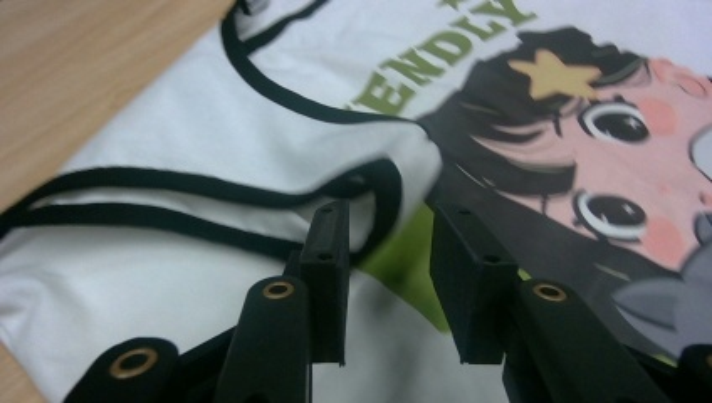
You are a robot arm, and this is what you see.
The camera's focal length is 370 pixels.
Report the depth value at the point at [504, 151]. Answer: Around 5.6 inches
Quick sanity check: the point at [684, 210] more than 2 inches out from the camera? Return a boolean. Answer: True
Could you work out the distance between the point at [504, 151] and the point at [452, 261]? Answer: Around 3.1 inches
